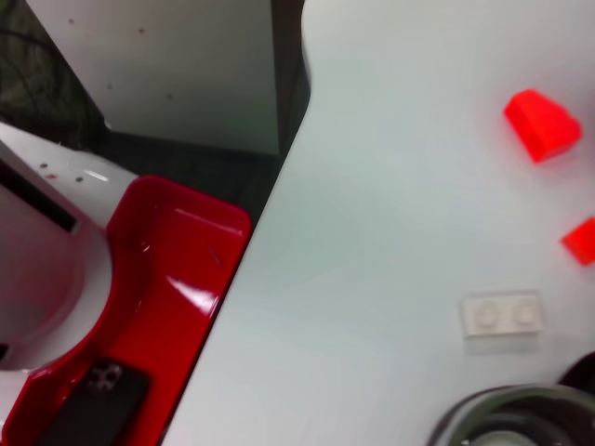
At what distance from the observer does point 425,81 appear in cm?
29.6

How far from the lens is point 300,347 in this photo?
0.832 ft

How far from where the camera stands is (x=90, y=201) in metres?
0.803

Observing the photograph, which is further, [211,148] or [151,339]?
[211,148]

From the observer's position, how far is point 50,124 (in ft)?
3.228

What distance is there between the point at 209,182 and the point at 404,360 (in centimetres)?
82.2

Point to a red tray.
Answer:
[159, 280]

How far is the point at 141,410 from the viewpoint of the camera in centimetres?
71.3

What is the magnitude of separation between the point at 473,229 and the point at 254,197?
0.772 metres

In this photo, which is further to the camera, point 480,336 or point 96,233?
point 96,233

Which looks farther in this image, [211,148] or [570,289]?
[211,148]

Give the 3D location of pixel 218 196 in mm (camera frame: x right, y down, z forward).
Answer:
(-155, -51, 1022)

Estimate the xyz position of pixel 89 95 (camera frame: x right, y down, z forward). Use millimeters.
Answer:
(-370, -224, 983)

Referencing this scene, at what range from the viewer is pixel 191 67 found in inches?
32.56

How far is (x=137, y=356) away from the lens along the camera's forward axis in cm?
73.9

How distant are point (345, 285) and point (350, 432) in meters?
0.064

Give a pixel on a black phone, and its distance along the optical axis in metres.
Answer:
(94, 400), 0.691 metres

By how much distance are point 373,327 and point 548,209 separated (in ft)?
0.337

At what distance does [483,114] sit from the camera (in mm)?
288
